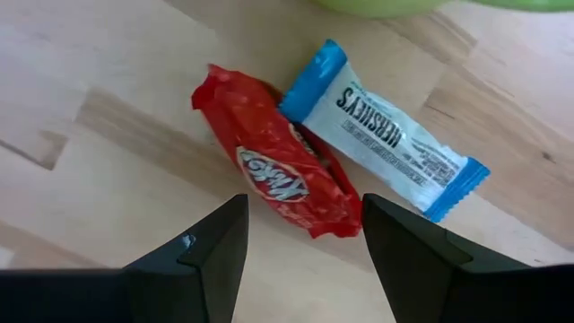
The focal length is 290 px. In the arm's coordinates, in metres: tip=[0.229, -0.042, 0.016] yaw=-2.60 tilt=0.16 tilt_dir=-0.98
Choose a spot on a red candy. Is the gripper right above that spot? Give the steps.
Red candy: pixel (282, 175)
Where the gripper would land: (311, 201)
Gap right in the image ≈ -0.011 m
Gap up in the image ≈ 0.010 m
Image right, in the arm's axes = (cos(yaw), sin(yaw)) = (cos(-2.60), sin(-2.60)) = (-0.857, -0.516)
Image up, in the arm's axes = (-sin(yaw), cos(yaw)) = (0.516, -0.857)
Move = gap right × image right + gap up × image up = -0.011 × (-0.857, -0.516) + 0.010 × (0.516, -0.857) = (0.015, -0.003) m
Target = tip + move = (0.229, -0.042) + (0.015, -0.003) = (0.244, -0.045) m
Length of the move = √(0.015² + (-0.003)²) = 0.015 m
Lined up (within 0.02 m)? 0.015 < 0.02, so yes
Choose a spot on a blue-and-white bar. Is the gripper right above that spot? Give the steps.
Blue-and-white bar: pixel (381, 126)
Where the gripper would land: (311, 201)
Gap right in the image ≈ 0.029 m
Gap up in the image ≈ 0.029 m
Image right, in the arm's axes = (cos(yaw), sin(yaw)) = (cos(-2.60), sin(-2.60)) = (-0.857, -0.516)
Image up, in the arm's axes = (-sin(yaw), cos(yaw)) = (0.516, -0.857)
Move = gap right × image right + gap up × image up = 0.029 × (-0.857, -0.516) + 0.029 × (0.516, -0.857) = (-0.010, -0.040) m
Target = tip + move = (0.229, -0.042) + (-0.010, -0.040) = (0.219, -0.082) m
Length of the move = √((-0.010)² + (-0.040)²) = 0.041 m
Lined up (within 0.02 m)? 0.041 ≥ 0.02, so no
